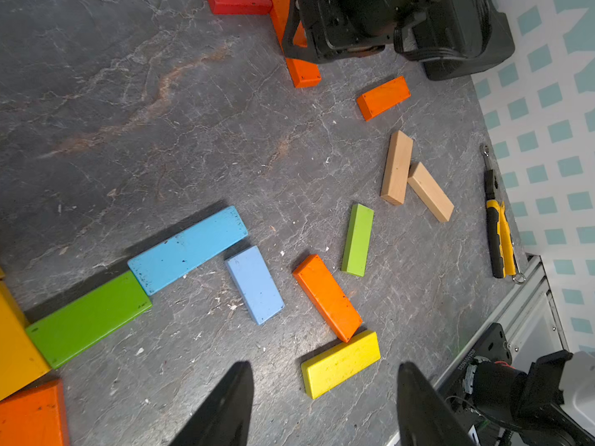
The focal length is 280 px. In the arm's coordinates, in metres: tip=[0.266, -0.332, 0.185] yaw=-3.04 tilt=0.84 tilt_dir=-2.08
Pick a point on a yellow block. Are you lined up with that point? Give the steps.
Yellow block: at (0, 369)
Spot straight below the gripper: (215, 317)
Error right in the picture: about -0.120 m
Error up in the picture: about -0.017 m
Picture right, in the arm's axes = (cos(yaw), sin(yaw)) = (cos(-3.04), sin(-3.04)) = (-0.995, -0.101)
Picture up, in the arm's axes = (-sin(yaw), cos(yaw)) = (0.101, -0.995)
Move = error right * picture right + error up * picture up = -0.120 * (-0.995, -0.101) + (-0.017) * (0.101, -0.995) = (0.118, 0.029) m
Target = tip + move = (0.266, -0.332) + (0.118, 0.029) = (0.384, -0.303) m
Length of the move = sqrt(0.118^2 + 0.029^2) = 0.122 m
Lined up (within 0.02 m)? 0.122 >= 0.02, so no
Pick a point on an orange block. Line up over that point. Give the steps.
Orange block: at (315, 279)
Spot straight below the gripper: (215, 317)
Error right in the picture: about 0.089 m
Error up in the picture: about 0.029 m
Picture right, in the arm's axes = (cos(yaw), sin(yaw)) = (cos(-3.04), sin(-3.04)) = (-0.995, -0.101)
Picture up, in the arm's axes = (-sin(yaw), cos(yaw)) = (0.101, -0.995)
Move = error right * picture right + error up * picture up = 0.089 * (-0.995, -0.101) + 0.029 * (0.101, -0.995) = (-0.086, -0.038) m
Target = tip + move = (0.266, -0.332) + (-0.086, -0.038) = (0.180, -0.370) m
Length of the move = sqrt((-0.086)^2 + (-0.038)^2) = 0.094 m
Lined up already (within 0.02 m)? 0.094 >= 0.02, so no
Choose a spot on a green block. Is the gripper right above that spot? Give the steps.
Green block: at (80, 324)
Spot straight below the gripper: (215, 317)
Error right in the picture: about -0.087 m
Error up in the picture: about 0.004 m
Picture right, in the arm's axes = (cos(yaw), sin(yaw)) = (cos(-3.04), sin(-3.04)) = (-0.995, -0.101)
Picture up, in the arm's axes = (-sin(yaw), cos(yaw)) = (0.101, -0.995)
Move = error right * picture right + error up * picture up = -0.087 * (-0.995, -0.101) + 0.004 * (0.101, -0.995) = (0.087, 0.005) m
Target = tip + move = (0.266, -0.332) + (0.087, 0.005) = (0.353, -0.327) m
Length of the move = sqrt(0.087^2 + 0.005^2) = 0.087 m
Lined up (within 0.02 m)? 0.087 >= 0.02, so no
